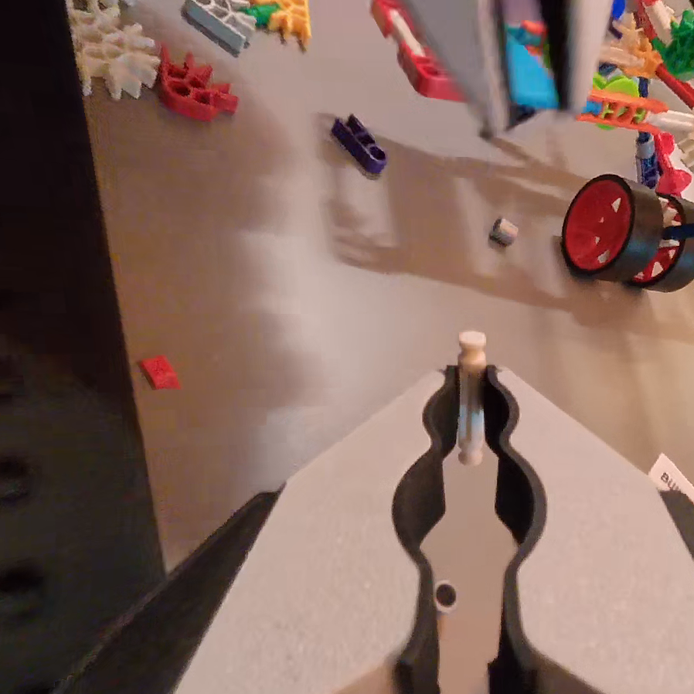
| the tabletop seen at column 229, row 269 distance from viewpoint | 8.1 inches. |
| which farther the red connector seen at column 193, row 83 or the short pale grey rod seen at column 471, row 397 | The red connector. |
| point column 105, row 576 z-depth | 5.0 inches. |
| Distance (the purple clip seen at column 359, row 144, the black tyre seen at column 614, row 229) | 4.5 inches. |
